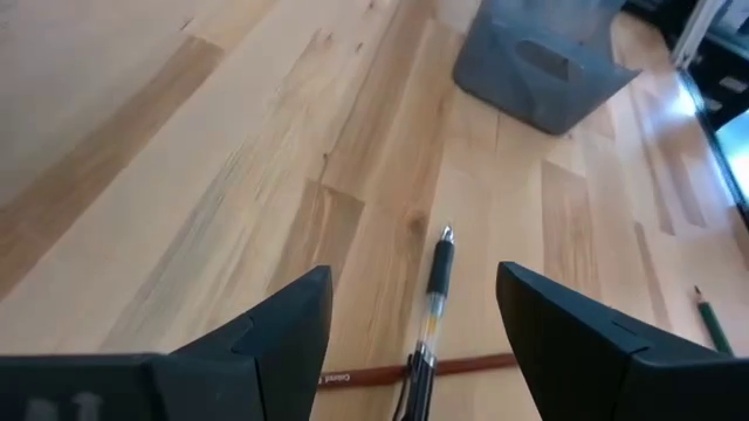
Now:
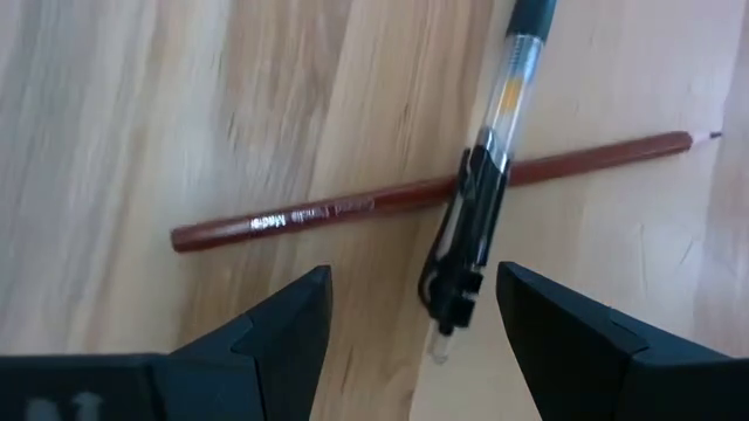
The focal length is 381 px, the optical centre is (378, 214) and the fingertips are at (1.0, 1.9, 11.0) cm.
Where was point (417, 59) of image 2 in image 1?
[377, 298]
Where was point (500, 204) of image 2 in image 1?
[431, 387]
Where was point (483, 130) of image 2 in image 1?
[419, 342]
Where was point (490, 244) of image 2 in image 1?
[428, 413]
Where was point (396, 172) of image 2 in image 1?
[362, 360]
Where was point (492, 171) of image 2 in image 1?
[425, 367]
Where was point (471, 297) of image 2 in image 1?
out of view
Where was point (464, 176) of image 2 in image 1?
[410, 368]
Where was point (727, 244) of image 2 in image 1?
out of view
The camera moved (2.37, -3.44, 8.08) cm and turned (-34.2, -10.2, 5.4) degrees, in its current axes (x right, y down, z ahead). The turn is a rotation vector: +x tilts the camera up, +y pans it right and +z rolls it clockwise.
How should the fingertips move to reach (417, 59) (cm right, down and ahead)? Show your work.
Same point in image 1: (377, 298)
Lens distortion: small
Corrected for the turn = (377, 298) rotated by (34.2, 10.2, -5.4) degrees = (446, 57)
Shift in x = 446 − 417 = 29 px
Pixels from centre = 446 − 378 = 68 px
Depth = (focal length × move right − pixels from centre × move ahead) / shift = (381 × 2.37 − 68 × 8.08) / 29 = (902.97 − 549.44) / 29 = 353.53 / 29 = 12.2 cm
Right of the camera = (x − centre x) × depth / focal length = (417 − 378) × 12.2 / 381 = 1.2 cm
Down from the camera = (y − centre y) × depth / focal length = (59 − 214) × 12.2 / 381 = -5.0 cm
From the fingertips = (right, down, depth) − fingertips = (1.2, -5.0, 12.2) − (1.0, 1.9, 11.0) = (0.2, -6.9, 1.2) cm
Would the fingertips close on that exact spot? no
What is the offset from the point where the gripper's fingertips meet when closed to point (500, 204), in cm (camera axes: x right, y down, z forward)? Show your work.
Same point in image 1: (431, 387)
Lens distortion: small
Corrected for the turn = (431, 387) rotated by (34.2, 10.2, -5.4) degrees = (503, 141)
Shift in y = 141 − 204 = -63 px
Pixels from centre = 141 − 214 = -73 px
Depth = (focal length × move down − pixels from centre × move ahead) / shift = (381 × (-3.44) − (-73) × 8.08) / (-63) = (-1310.64 − (-589.84)) / (-63) = -720.8 / (-63) = 11.4 cm
Right of the camera = (x − centre x) × depth / focal length = (500 − 378) × 11.4 / 381 = 3.7 cm
Down from the camera = (y − centre y) × depth / focal length = (204 − 214) × 11.4 / 381 = -0.3 cm
From the fingertips = (right, down, depth) − fingertips = (3.7, -0.3, 11.4) − (1.0, 1.9, 11.0) = (2.7, -2.2, 0.4) cm
Would the fingertips close on that exact spot? no
